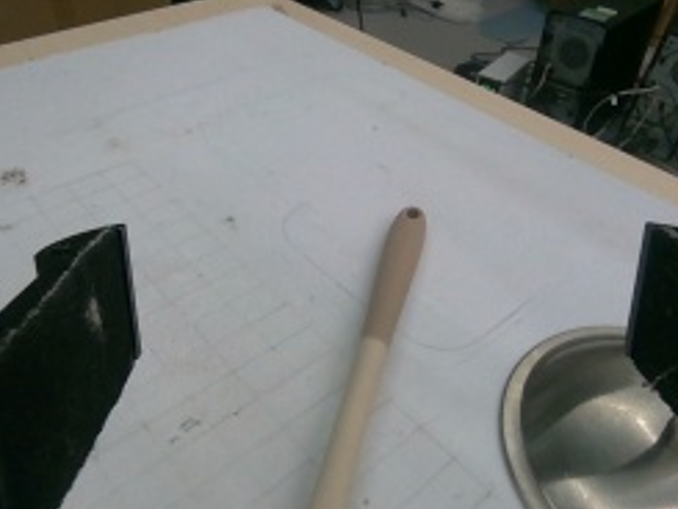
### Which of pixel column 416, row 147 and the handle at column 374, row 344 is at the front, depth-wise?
handle at column 374, row 344

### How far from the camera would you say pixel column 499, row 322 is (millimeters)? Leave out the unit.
327

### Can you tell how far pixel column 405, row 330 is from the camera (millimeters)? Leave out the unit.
318

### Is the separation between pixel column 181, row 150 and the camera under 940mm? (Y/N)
Y

